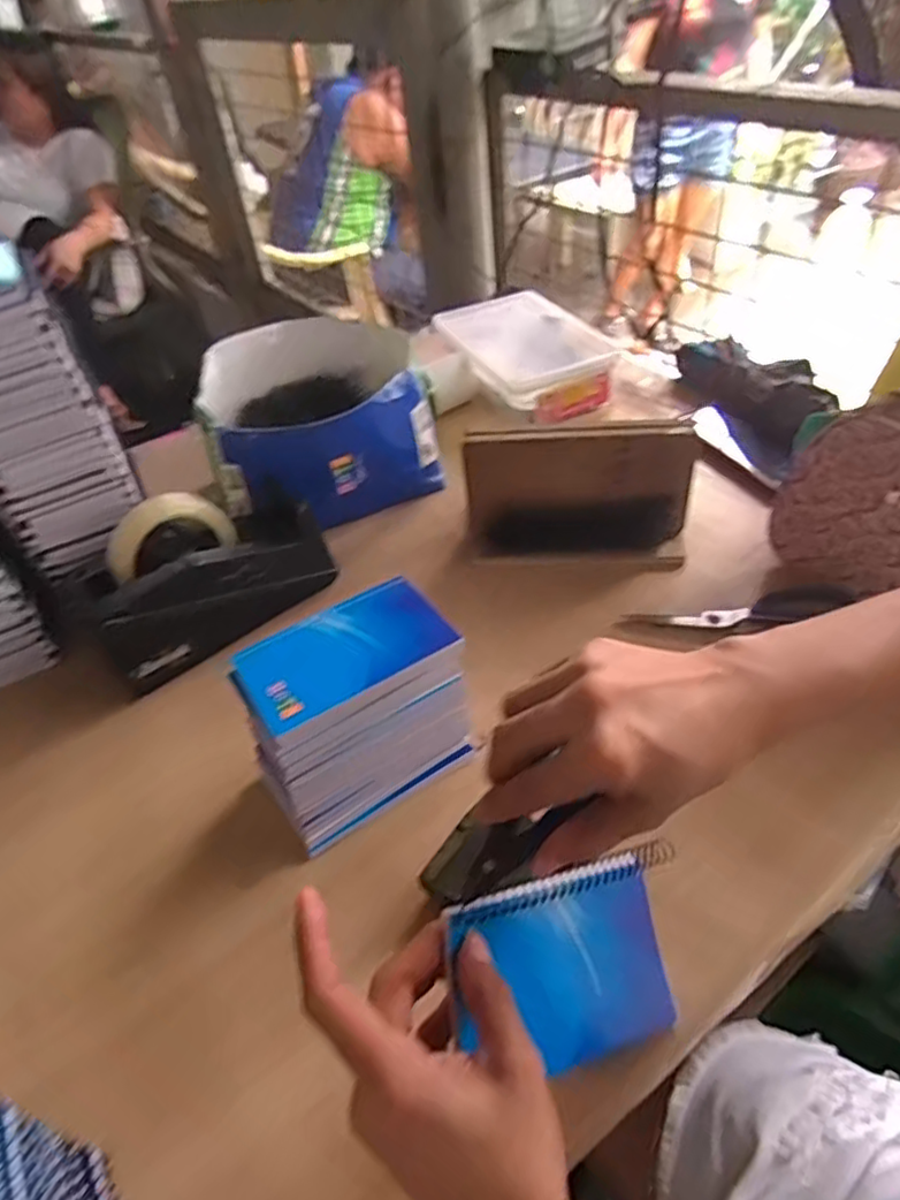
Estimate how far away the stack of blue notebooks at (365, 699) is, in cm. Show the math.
Opposite edges: (255, 748), (464, 643)
Physical size ~ 16.2 cm
Apparent size = sqrt((464 - 255)**2 + (748 - 643)**2) = 234 px
Focal length ~ 710 px
Distance from the camera = focal length * physical size / apparent size = 710 * 16.2 / 234 = 49.2 cm
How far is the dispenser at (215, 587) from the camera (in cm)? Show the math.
Opposite edges: (92, 645), (311, 516)
Physical size ~ 21.9 cm
Apparent size = sqrt((311 - 92)**2 + (645 - 516)**2) = 254 px
Distance from the camera = focal length * physical size / apparent size = 710 * 21.9 / 254 = 61.2 cm
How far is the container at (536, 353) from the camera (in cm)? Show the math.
Opposite edges: (432, 321), (619, 354)
Physical size ~ 24.4 cm
Apparent size = sqrt((619 - 432)**2 + (354 - 321)**2) = 190 px
Distance from the camera = focal length * physical size / apparent size = 710 * 24.4 / 190 = 91.2 cm
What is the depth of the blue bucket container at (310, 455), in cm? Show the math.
Opposite edges: (197, 421), (435, 421)
Physical size ~ 25.3 cm
Apparent size = 435 - 197 = 238 px
Distance from the camera = focal length * physical size / apparent size = 710 * 25.3 / 238 = 75.5 cm
